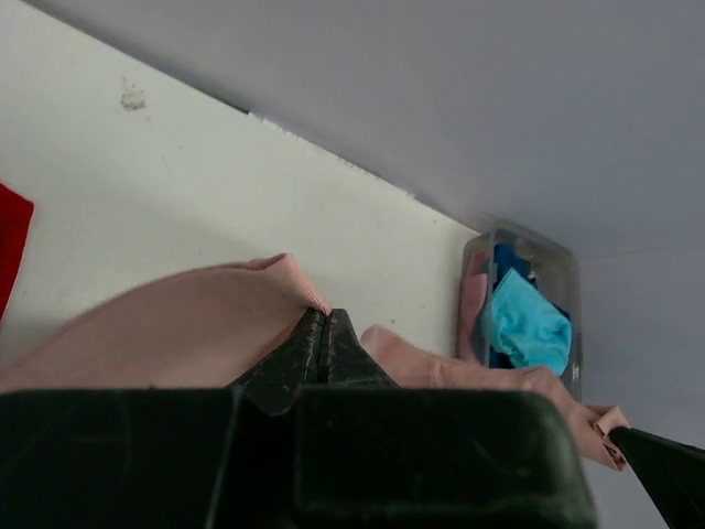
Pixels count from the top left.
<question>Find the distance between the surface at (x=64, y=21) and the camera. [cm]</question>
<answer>about 46.8 cm</answer>
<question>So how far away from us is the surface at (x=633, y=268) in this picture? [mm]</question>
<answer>about 836 mm</answer>
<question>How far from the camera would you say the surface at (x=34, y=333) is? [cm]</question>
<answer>about 41.8 cm</answer>
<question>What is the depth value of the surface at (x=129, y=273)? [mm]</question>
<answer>about 475 mm</answer>
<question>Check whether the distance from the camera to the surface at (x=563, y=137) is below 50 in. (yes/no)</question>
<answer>yes</answer>
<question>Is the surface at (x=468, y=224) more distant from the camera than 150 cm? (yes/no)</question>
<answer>no</answer>
